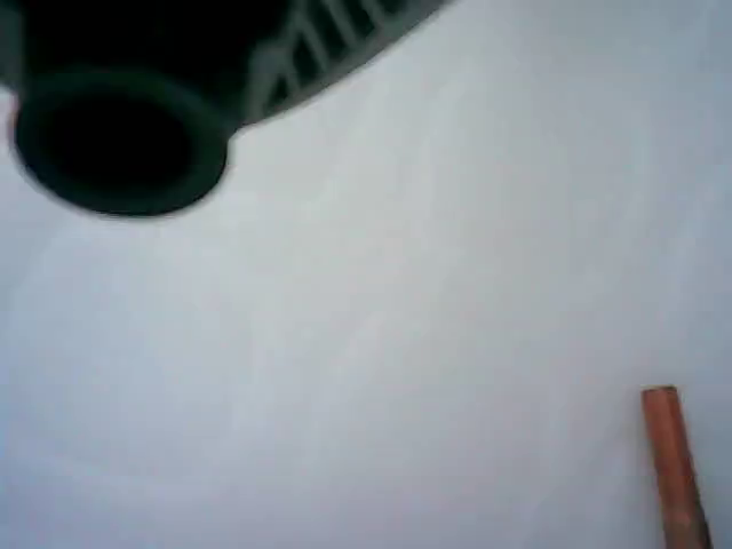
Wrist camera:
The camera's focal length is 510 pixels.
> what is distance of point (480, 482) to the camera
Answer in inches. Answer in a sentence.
From where the picture was taken, point (480, 482) is about 11.0 inches away.
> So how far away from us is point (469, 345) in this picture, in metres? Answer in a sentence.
Relative to the camera, point (469, 345) sits at a depth of 0.273 metres.
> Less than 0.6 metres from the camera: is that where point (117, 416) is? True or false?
True
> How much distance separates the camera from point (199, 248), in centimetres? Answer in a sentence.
The camera is separated from point (199, 248) by 26.6 centimetres.
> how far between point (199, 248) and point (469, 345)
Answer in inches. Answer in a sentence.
Point (199, 248) and point (469, 345) are 5.9 inches apart.
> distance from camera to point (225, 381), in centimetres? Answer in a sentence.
The camera is separated from point (225, 381) by 27.0 centimetres.
